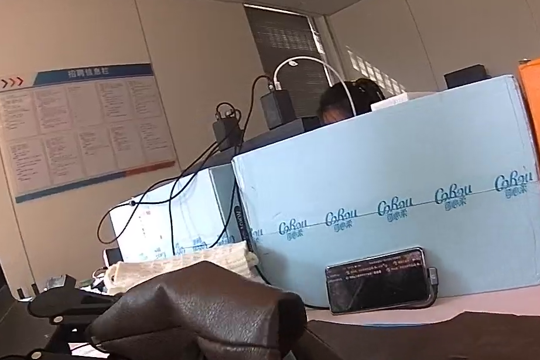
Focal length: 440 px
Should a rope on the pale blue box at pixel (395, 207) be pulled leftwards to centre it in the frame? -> yes
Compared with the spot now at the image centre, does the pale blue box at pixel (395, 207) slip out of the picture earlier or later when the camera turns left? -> earlier
